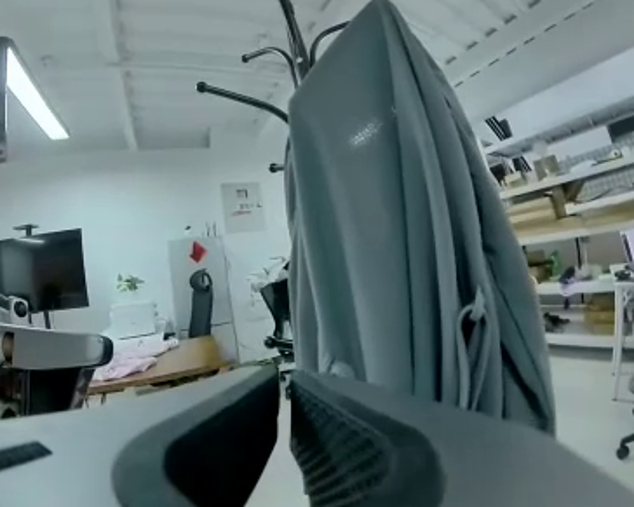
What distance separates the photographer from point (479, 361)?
215 mm

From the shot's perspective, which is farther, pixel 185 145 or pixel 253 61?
pixel 185 145

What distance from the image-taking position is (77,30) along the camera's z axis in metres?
0.978

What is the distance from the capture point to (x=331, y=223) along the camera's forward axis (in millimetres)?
283

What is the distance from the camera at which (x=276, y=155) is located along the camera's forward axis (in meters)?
3.243

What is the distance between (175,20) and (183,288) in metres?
2.138

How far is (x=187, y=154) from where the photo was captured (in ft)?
9.254

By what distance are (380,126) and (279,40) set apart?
2.169 metres

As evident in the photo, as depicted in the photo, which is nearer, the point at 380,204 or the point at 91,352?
the point at 91,352

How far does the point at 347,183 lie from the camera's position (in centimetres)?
27.6

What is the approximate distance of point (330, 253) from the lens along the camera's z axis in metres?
0.284

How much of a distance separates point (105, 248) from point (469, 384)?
3.233 metres

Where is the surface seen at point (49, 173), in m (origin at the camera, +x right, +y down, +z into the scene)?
(-3.083, -0.910, 2.044)

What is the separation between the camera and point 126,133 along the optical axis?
2.137 metres

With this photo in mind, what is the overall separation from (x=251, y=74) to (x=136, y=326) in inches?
93.71

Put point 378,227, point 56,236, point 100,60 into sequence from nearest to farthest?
point 378,227 < point 100,60 < point 56,236

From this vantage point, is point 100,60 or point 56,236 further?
point 56,236

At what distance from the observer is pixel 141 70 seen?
4.898ft

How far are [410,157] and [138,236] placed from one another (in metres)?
3.045

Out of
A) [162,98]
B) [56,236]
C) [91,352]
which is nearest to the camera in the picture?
[91,352]

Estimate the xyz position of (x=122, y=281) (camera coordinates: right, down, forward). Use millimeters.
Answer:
(-1567, 250, 1790)

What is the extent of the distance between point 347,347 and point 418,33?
2692mm

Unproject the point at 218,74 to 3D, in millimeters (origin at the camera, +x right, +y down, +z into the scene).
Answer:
(-849, -1627, 1959)
